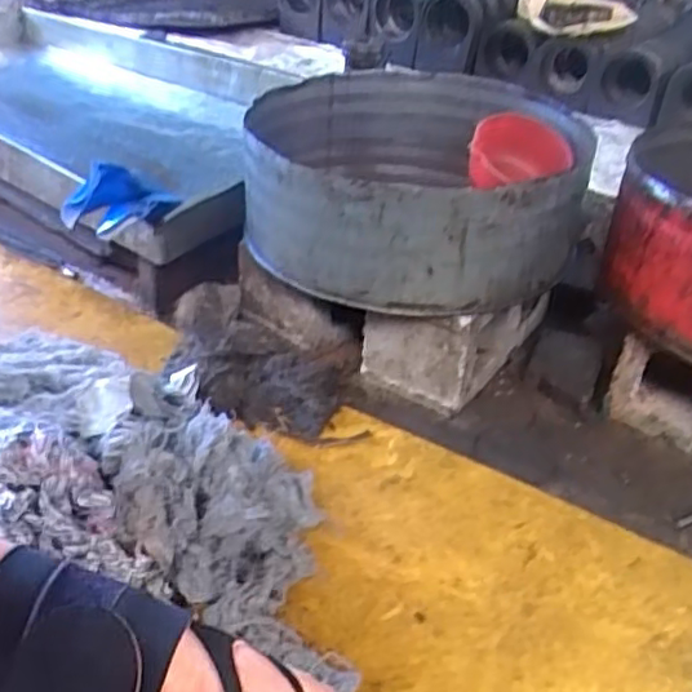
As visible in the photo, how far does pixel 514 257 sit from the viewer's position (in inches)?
40.86

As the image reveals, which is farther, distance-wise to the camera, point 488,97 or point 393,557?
point 488,97

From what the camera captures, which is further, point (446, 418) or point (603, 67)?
point (603, 67)

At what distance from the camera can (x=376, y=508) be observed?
39.22 inches

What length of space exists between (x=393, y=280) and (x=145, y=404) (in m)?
0.377

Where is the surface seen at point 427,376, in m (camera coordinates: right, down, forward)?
(0.127, 0.047, 1.151)

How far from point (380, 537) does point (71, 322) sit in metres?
0.703

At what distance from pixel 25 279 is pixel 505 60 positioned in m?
1.769

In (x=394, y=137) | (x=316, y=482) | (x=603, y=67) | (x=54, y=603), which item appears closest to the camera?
(x=54, y=603)

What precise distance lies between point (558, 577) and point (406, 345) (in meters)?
0.405

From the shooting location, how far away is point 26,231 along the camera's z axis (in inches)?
60.05

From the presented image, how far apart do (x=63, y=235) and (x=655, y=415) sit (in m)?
1.119

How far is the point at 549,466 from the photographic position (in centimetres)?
108.6

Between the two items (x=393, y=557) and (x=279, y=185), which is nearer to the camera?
(x=393, y=557)

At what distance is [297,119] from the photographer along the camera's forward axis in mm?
1351

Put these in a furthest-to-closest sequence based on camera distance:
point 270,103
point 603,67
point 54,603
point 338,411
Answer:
point 603,67
point 270,103
point 338,411
point 54,603

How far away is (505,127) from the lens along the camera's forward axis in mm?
1233

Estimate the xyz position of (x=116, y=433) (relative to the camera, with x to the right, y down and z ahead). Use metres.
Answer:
(-0.259, 0.099, 0.838)

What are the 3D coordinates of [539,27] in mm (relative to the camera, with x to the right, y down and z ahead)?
(620, -1022, 2380)

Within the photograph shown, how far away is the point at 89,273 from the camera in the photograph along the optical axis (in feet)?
4.758

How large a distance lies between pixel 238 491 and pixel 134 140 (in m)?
1.106

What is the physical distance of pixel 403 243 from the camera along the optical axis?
1.001 metres

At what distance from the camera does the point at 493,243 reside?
1.003 metres
